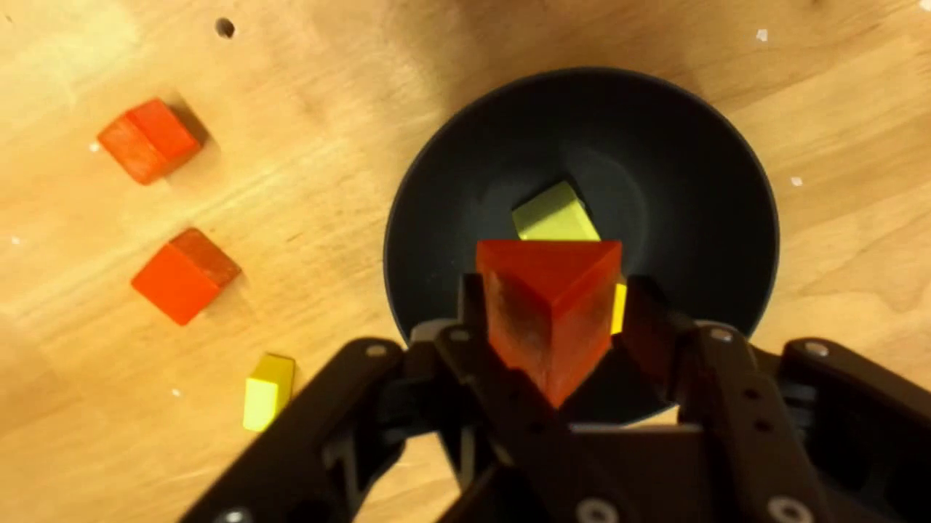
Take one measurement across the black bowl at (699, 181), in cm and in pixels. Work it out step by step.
Real size ≈ 15.7 cm
Edges: (393, 204), (773, 200)
Size in the image = √((773 − 393)² + (204 − 200)²) = 380 px
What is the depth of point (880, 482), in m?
0.102
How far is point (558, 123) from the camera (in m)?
0.263
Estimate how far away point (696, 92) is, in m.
0.266
